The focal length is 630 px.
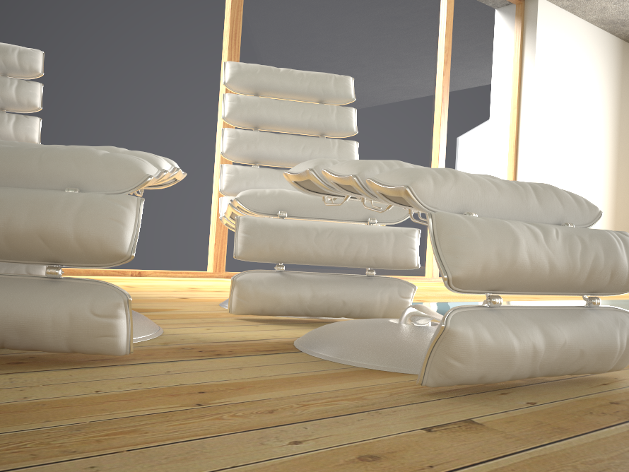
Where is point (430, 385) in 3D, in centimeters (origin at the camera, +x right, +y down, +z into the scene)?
(19, 24, 103)

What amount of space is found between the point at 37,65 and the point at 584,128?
4908 mm

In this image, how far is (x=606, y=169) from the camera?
20.0 ft

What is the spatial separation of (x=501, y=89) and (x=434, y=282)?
1.81 metres

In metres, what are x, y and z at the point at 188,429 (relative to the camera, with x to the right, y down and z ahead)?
(-0.15, 0.24, 0.77)

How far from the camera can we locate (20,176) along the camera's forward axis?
1.18 m

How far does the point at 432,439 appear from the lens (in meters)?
0.80

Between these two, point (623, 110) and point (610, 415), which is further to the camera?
point (623, 110)

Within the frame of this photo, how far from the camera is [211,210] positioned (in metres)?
3.57

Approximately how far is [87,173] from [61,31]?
2182 mm

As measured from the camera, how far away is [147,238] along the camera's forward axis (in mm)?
3330

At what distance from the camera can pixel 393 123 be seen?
447 centimetres

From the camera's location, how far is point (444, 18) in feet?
15.7

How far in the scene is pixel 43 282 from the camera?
109cm

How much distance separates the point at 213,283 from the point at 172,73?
119 cm

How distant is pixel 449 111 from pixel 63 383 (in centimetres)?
432

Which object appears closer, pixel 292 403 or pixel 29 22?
pixel 292 403

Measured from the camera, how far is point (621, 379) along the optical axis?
4.23 feet

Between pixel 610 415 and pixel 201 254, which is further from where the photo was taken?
pixel 201 254

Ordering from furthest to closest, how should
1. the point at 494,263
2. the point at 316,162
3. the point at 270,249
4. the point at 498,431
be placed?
the point at 270,249 > the point at 316,162 > the point at 494,263 > the point at 498,431

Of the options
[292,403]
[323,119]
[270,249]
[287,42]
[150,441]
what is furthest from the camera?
[287,42]

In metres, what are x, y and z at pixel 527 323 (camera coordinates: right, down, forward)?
(0.37, 0.15, 1.10)

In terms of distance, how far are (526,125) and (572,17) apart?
120 centimetres
